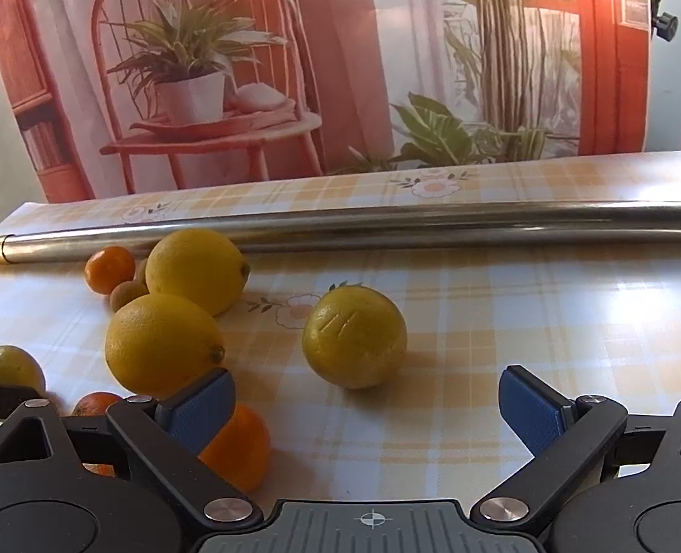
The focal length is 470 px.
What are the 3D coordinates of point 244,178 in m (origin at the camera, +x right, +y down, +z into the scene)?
(-0.170, -0.171, 0.802)

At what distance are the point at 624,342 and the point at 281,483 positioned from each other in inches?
6.95

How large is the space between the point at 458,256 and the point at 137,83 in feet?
2.328

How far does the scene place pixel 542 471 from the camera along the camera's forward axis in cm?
6.5

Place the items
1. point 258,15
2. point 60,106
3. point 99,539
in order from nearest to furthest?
point 99,539 → point 258,15 → point 60,106

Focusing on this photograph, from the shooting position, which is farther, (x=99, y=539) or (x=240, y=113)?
(x=240, y=113)

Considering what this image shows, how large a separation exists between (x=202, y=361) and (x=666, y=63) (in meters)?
0.805

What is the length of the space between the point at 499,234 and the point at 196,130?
64.6 centimetres

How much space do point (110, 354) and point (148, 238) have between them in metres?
0.152

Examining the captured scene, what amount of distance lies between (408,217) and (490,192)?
101 mm

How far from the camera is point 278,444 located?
0.202 metres

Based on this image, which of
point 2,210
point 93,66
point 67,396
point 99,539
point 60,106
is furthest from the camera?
point 2,210

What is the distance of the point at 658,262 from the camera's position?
24.1cm

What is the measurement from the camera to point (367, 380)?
203 mm

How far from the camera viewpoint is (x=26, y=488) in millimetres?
55

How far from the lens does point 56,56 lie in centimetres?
72.6

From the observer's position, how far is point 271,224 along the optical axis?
0.315 meters

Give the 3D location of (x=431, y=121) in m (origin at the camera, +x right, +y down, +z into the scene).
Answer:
(0.132, -0.228, 0.660)

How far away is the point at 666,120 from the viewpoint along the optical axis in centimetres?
55.7

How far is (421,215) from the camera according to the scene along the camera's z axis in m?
0.287

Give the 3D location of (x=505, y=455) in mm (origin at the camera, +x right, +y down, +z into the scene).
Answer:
(66, 74, 174)

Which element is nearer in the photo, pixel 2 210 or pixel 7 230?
pixel 7 230

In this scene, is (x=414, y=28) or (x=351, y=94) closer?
(x=414, y=28)
